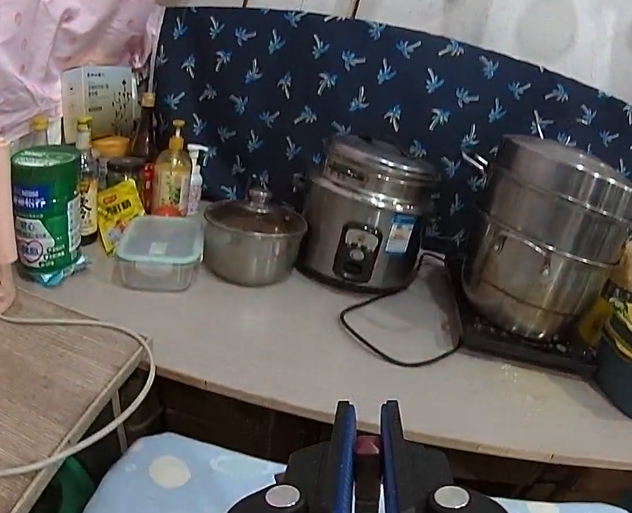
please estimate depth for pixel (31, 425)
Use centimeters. ~34.3 cm
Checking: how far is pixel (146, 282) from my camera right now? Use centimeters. ~66.2 cm
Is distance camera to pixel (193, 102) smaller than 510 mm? no
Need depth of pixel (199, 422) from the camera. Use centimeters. ~65.2 cm
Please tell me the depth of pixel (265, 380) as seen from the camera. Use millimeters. ~537 mm
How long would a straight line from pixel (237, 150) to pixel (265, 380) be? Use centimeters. ~69.6 cm
